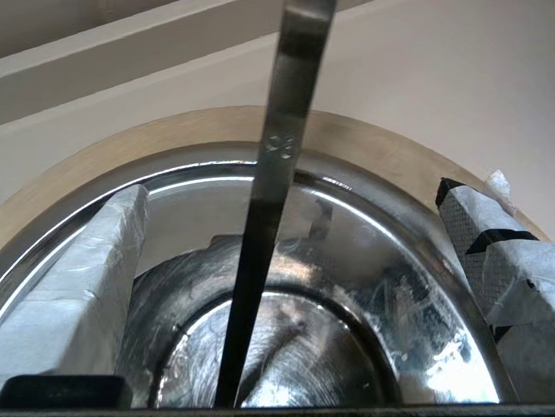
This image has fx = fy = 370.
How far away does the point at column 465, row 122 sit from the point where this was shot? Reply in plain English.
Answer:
Somewhere near 20.9 cm.
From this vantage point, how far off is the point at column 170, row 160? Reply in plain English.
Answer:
Roughly 18.3 cm.
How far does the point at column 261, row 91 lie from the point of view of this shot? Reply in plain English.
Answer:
The point at column 261, row 91 sits about 21.0 cm away.
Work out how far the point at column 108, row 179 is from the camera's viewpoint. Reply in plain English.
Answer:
It's about 17.9 cm away.
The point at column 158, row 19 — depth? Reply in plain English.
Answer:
The depth is 20.3 cm.
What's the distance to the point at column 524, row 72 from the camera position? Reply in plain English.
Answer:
Close to 22.5 cm.
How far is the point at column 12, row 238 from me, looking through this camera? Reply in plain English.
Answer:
Its depth is about 16.4 cm.
